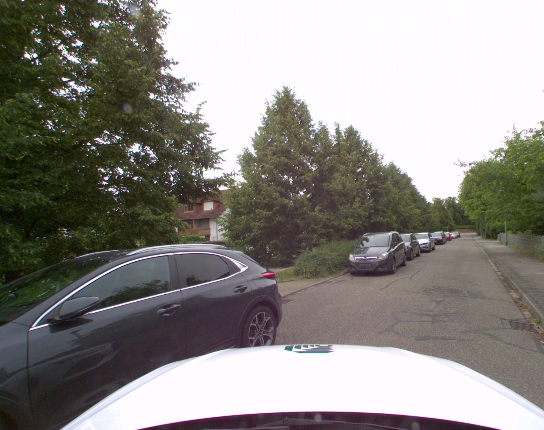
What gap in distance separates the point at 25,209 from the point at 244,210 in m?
10.0

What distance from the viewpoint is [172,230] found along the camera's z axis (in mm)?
9200

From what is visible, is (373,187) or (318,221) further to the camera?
(373,187)

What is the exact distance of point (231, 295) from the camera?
342cm

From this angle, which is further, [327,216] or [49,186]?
[327,216]

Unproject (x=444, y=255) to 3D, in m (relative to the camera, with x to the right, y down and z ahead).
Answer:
(10.43, 2.39, 16.56)

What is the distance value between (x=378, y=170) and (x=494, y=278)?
51.6 ft

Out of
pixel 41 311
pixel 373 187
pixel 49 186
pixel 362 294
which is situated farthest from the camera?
pixel 373 187

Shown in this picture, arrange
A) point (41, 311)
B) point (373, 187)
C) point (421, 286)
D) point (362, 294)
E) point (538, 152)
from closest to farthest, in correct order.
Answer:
point (41, 311), point (362, 294), point (421, 286), point (538, 152), point (373, 187)

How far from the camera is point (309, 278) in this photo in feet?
35.6

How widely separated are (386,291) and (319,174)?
31.6 feet

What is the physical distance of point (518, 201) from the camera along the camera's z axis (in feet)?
45.2

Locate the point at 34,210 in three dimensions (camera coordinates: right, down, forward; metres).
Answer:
(-4.62, -0.07, 6.39)

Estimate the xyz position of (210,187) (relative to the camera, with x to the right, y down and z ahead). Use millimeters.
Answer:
(-1680, -748, 8560)

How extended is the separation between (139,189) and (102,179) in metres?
2.17

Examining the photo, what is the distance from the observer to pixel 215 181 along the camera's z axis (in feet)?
27.5

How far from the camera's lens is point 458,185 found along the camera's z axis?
5129cm

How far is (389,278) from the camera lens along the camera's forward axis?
31.4 feet

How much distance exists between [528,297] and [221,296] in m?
6.46

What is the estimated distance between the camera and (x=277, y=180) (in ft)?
49.4

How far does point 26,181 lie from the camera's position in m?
5.99

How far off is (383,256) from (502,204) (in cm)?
853

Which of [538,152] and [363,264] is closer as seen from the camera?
[363,264]
